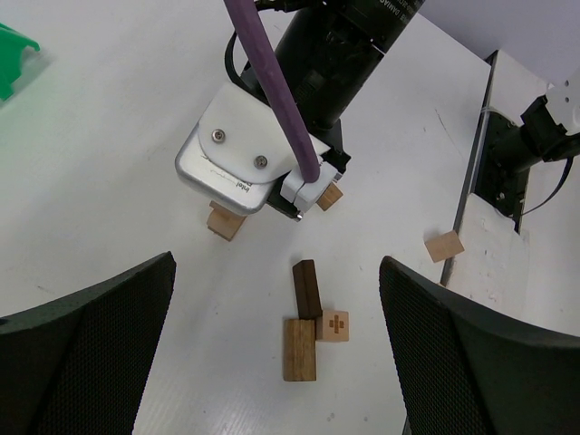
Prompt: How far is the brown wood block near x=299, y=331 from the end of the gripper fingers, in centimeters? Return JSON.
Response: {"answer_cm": 23.3}

